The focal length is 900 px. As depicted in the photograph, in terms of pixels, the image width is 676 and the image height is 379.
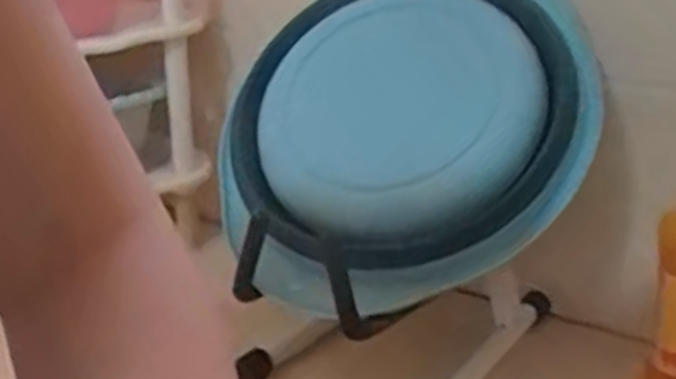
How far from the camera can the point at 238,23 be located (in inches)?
44.76

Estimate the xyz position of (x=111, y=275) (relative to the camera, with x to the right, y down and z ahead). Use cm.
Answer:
(-7.4, 2.8, 30.1)

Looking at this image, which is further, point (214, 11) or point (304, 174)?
point (214, 11)

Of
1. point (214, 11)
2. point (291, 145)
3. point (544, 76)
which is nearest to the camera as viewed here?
point (544, 76)

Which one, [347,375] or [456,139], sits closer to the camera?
[456,139]

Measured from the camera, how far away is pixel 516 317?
97.1cm

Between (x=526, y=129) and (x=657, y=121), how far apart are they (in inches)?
5.31

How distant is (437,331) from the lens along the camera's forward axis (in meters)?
1.027

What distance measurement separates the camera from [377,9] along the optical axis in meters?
0.868

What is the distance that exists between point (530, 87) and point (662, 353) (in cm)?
28.8

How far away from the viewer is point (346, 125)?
875 mm

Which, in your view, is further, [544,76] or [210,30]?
[210,30]

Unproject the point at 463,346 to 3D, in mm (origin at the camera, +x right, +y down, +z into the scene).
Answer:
(140, 175, 1004)

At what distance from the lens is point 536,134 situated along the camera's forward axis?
0.802m

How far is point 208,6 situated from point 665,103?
583mm

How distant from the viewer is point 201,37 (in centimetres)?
115.6

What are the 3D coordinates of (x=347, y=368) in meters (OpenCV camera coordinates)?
(0.012, 0.212, 1.074)

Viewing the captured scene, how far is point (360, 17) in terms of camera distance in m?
0.873

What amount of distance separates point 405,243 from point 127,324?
0.561m

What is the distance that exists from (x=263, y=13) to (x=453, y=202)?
1.341 ft

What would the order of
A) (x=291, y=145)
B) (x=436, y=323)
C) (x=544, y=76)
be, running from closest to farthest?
(x=544, y=76), (x=291, y=145), (x=436, y=323)

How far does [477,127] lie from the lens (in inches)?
32.60

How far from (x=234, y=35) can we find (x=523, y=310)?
0.497 metres
